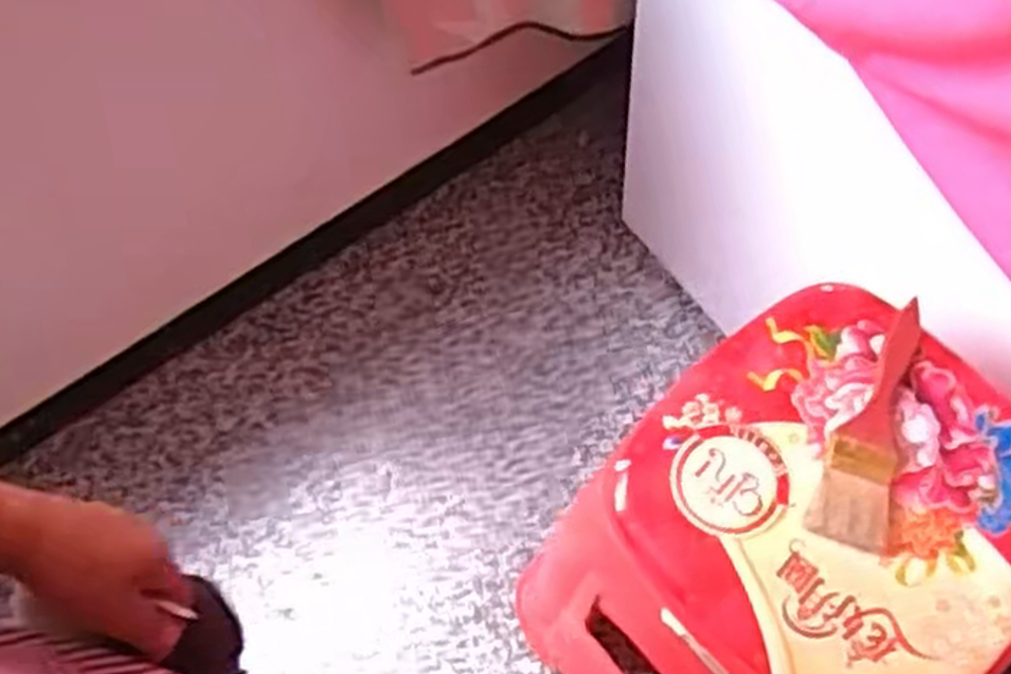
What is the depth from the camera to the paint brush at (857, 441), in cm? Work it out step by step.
Edge pixels: (910, 300), (861, 552)
Actual size across the view ≈ 18.5 cm
Apparent size = √((910 − 861)² + (552 − 300)²) = 257 px
Focal length ≈ 1080 px
Depth = focal length × actual size / apparent size = 1080 × 18.5 / 257 = 77.7 cm
